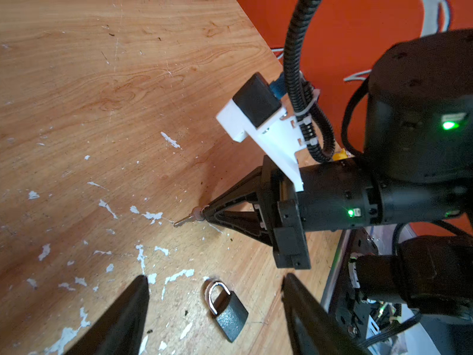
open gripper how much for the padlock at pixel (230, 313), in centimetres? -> Around 3.1 centimetres, I'd say.
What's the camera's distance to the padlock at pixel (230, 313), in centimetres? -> 20.2 centimetres or so.
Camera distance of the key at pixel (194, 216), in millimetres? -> Approximately 231 millimetres.
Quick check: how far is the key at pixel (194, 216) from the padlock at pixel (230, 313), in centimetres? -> Estimated: 9.9 centimetres.
